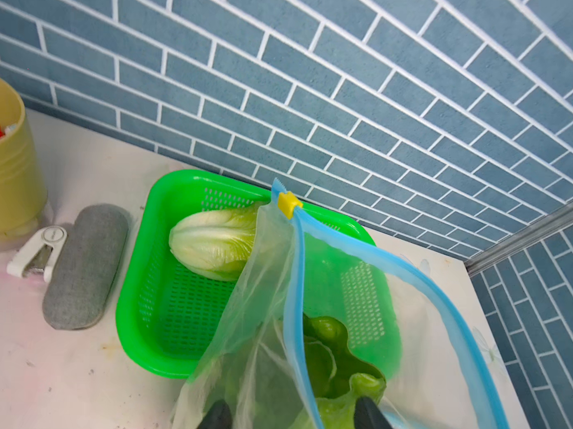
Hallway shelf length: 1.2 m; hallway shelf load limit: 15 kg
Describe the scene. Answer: A bright green basket holding a pale leafy vegetable sits on a light surface against a blue-grey brick-patterned wall. In front of it is a clear zip bag with a blue edge and a yellow slider, with a green pepper-like item by its opening. To the left are a grey rounded object, a small white item and part of a yellow container.
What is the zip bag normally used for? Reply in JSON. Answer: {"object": "zip bag", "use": "storing food or other small items"}
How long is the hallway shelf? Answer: The hallway shelf is 1.2 m long.
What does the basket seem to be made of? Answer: The basket seems to be made of plastic.
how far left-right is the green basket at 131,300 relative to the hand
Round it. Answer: left 16 cm
